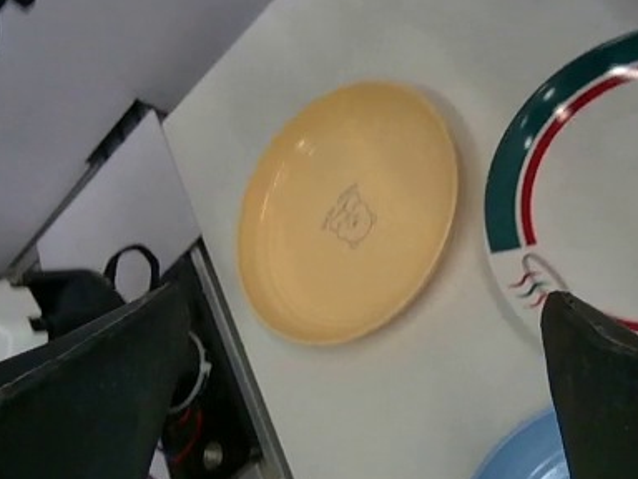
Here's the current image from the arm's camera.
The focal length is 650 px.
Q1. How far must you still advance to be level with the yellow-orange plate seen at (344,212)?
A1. 0.240 m

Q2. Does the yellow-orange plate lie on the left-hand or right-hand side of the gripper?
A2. left

